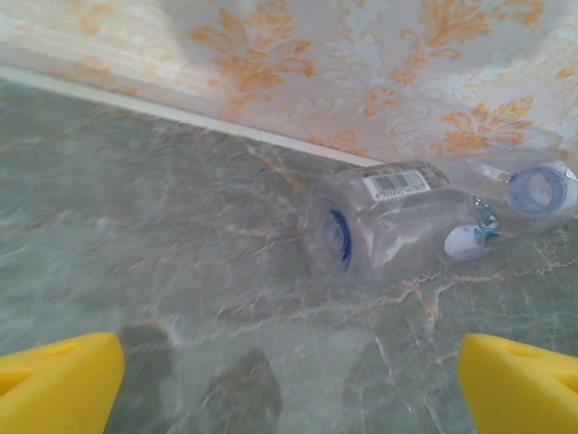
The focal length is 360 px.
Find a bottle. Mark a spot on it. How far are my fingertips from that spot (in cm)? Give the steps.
Where the fingertips would meet: pixel (289, 349), depth ≈ 9.4 cm
Bottle: pixel (388, 221), depth ≈ 14.3 cm
Forward = object depth - fingertip depth = 14.3 - 9.4 = 4.9 cm
Right of the fingertips ≈ 4.1 cm
Down from the fingertips ≈ -3.3 cm
Total distance = sqrt(forward^2 + right^2 + down^2) = sqrt(4.9^2 + 4.1^2 + (-3.3)^2) = 7.2 cm
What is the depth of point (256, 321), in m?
0.16
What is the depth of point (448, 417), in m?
0.18
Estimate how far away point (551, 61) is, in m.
0.17
